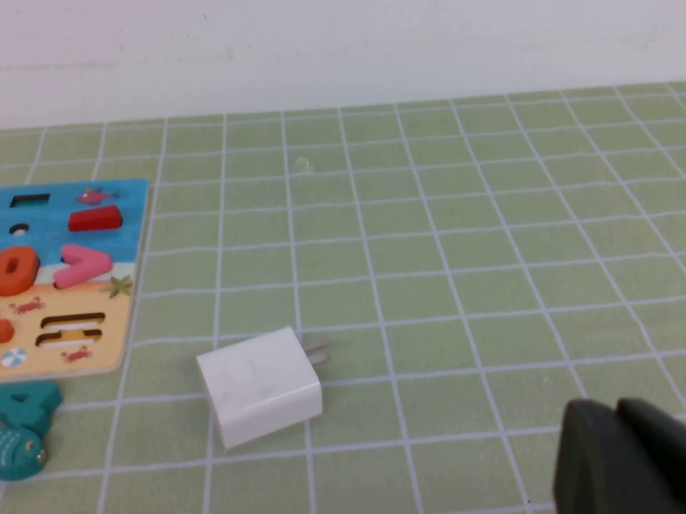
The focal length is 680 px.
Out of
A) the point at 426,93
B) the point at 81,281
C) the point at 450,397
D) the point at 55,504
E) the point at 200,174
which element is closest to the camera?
the point at 55,504

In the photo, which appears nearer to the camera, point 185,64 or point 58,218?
point 58,218

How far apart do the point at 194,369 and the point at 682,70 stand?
50.2cm

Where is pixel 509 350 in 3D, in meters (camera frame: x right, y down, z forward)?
(0.093, 0.053, 0.386)

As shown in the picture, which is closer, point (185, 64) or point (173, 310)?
point (173, 310)

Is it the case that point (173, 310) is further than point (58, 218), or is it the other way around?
point (58, 218)

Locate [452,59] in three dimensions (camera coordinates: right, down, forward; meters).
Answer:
(0.091, -0.165, 0.573)

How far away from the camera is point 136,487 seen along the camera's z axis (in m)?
0.323

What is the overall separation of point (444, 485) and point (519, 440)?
47 mm

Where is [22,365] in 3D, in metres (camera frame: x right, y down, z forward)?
(-0.175, 0.059, 0.373)

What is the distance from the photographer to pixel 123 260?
17.18 inches

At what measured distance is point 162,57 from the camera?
21.20 inches

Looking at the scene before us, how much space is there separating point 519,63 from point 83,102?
364 mm

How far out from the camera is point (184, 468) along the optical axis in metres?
0.331

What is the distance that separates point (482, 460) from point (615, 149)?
30.8cm

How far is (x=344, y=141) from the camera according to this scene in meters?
0.547

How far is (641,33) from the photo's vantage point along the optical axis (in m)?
0.582

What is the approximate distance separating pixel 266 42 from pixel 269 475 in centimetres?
34.9

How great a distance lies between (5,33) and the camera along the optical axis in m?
0.513

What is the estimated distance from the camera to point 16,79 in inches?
21.16

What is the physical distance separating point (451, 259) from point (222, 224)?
0.158 meters

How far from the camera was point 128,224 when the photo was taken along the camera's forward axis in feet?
1.527

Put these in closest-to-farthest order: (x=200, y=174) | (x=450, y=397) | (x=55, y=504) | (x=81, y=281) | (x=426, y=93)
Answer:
1. (x=55, y=504)
2. (x=450, y=397)
3. (x=81, y=281)
4. (x=200, y=174)
5. (x=426, y=93)
